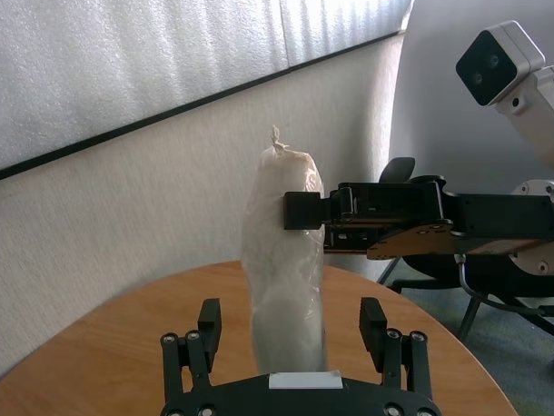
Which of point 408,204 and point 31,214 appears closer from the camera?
point 408,204

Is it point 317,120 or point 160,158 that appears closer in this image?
point 160,158

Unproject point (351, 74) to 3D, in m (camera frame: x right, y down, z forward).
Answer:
(0.226, -0.402, 1.079)

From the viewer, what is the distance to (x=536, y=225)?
7.73 inches

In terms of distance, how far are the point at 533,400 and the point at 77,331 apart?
1.296m

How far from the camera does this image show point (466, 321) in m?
1.281

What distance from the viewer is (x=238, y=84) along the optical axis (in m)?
0.680

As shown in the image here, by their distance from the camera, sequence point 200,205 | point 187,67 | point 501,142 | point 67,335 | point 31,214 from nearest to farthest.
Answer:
point 31,214, point 67,335, point 187,67, point 200,205, point 501,142

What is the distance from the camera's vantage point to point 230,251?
77.8cm

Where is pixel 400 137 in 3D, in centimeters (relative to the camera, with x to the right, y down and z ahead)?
(45.3, -25.9, 132.2)

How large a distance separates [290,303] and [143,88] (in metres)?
0.482

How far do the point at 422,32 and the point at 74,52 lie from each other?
109.5 centimetres

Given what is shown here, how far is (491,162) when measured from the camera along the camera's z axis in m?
1.151

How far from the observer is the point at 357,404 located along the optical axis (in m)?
0.099

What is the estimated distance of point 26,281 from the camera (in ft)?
1.528

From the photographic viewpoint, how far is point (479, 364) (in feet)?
1.201

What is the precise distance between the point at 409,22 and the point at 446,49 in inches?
6.37

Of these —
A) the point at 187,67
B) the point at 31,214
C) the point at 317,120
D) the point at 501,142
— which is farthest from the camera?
the point at 501,142

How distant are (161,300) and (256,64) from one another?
1.575 feet

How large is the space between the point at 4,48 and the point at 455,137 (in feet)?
3.983

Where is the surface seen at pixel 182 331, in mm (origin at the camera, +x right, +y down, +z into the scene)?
(-128, 165, 475)

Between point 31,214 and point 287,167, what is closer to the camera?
point 287,167

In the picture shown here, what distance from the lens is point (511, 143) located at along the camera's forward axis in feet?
3.612
